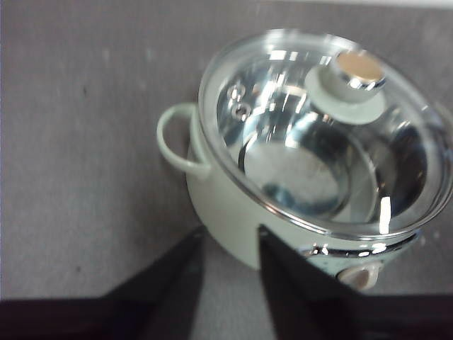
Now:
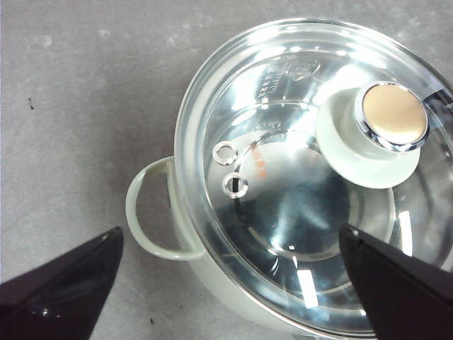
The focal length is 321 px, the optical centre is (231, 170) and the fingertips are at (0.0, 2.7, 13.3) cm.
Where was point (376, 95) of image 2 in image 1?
[345, 57]
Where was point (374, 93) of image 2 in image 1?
[343, 56]
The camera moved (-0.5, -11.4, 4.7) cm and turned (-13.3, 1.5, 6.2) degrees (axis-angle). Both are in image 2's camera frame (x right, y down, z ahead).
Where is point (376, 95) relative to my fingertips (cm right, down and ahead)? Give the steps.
Same point in image 1: (345, 57)
Lens distortion: small
Without the rotation = (345, 57) rotated by (13.3, -1.5, -6.2) degrees = (331, -48)
Parallax in y = -48 − 95 = -143 px
Pixels from centre = -48 − 170 = -218 px
Depth = (focal length × move down − pixels from centre × move ahead) ÷ parallax = (321 × (-11.4) − (-218) × 4.7) ÷ (-143) = (-3659.4 − (-1024.6)) ÷ (-143) = -2634.8 ÷ (-143) = 18.4 cm
Right of the camera = (x − centre x) × depth ÷ focal length = (376 − 231) × 18.4 ÷ 321 = 8.3 cm
Down from the camera = (y − centre y) × depth ÷ focal length = (95 − 170) × 18.4 ÷ 321 = -4.3 cm
Offset = (right, down, depth) − fingertips = (8.3, -4.3, 18.4) − (0.0, 2.7, 13.3) = (8.3, -7.0, 5.1) cm
Between the fingers? no
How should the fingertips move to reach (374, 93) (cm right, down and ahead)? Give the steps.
Same point in image 1: (343, 56)
Lens distortion: small
Without the rotation = (343, 56) rotated by (13.3, -1.5, -6.2) degrees = (328, -49)
Parallax in y = -49 − 93 = -142 px
Pixels from centre = -49 − 170 = -219 px
Depth = (focal length × move down − pixels from centre × move ahead) ÷ parallax = (321 × (-11.4) − (-219) × 4.7) ÷ (-142) = (-3659.4 − (-1029.3)) ÷ (-142) = -2630.1 ÷ (-142) = 18.5 cm
Right of the camera = (x − centre x) × depth ÷ focal length = (374 − 231) × 18.5 ÷ 321 = 8.2 cm
Down from the camera = (y − centre y) × depth ÷ focal length = (93 − 170) × 18.5 ÷ 321 = -4.4 cm
Offset = (right, down, depth) − fingertips = (8.2, -4.4, 18.5) − (0.0, 2.7, 13.3) = (8.2, -7.1, 5.2) cm
Between the fingers? no
